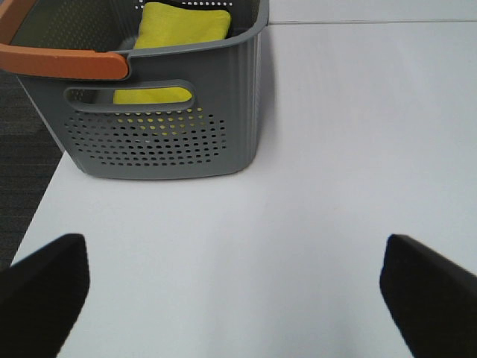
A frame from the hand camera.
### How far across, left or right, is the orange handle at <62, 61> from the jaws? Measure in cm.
13.0 cm to the left

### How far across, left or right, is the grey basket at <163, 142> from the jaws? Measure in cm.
6.9 cm to the left

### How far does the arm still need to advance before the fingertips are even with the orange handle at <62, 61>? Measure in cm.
19.3 cm

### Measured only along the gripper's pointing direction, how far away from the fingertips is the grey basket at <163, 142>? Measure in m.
0.248 m

